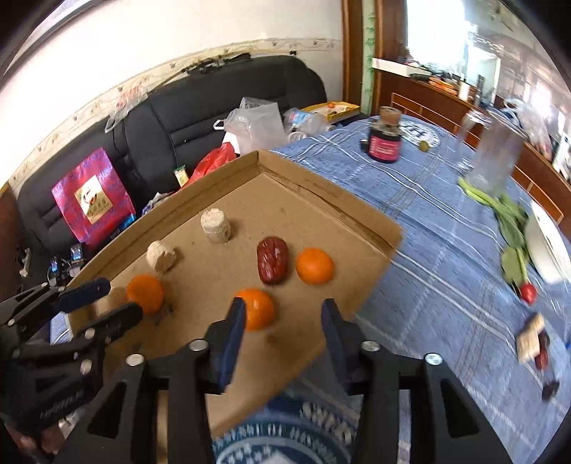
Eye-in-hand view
In the picture, would the orange at (143, 290) be moved right or left to get to the wrinkled red date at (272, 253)? right
Compared with the orange at (143, 290), is the box at (266, 193) further right or left in the photo? right
if the fingers only open to 0.011 m, is the wrinkled red date narrow enough for them? True or false? false
On screen, is the orange at (143, 290) positioned down or up compared with the box at (266, 193)? down
Relative to the box at (266, 193), is the orange at (143, 290) closer to or farther from the camera? closer
